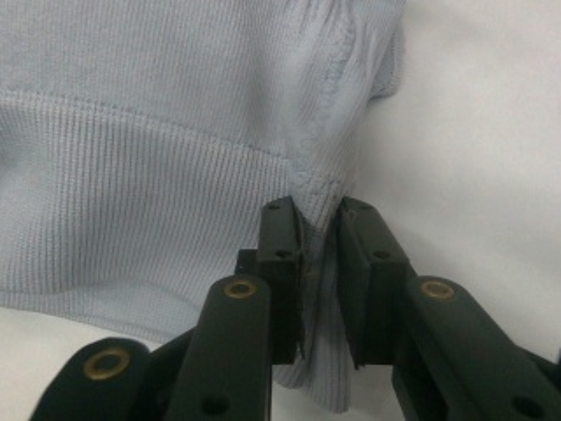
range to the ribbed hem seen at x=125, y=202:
110 mm
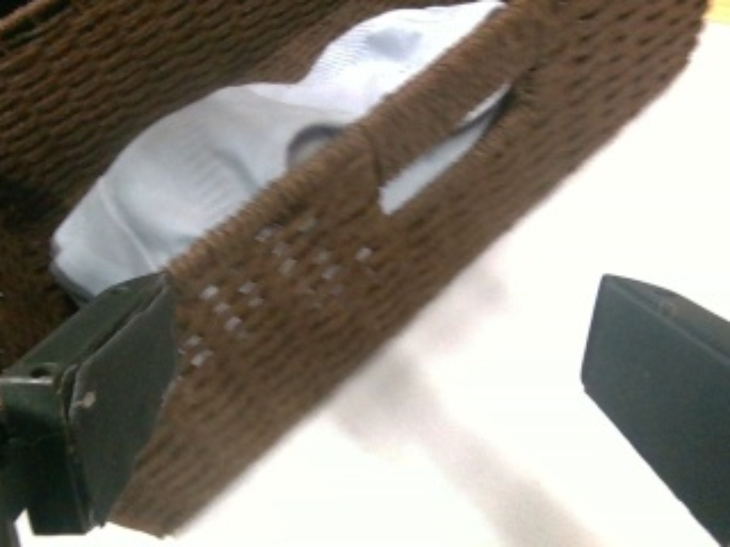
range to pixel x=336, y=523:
201 mm
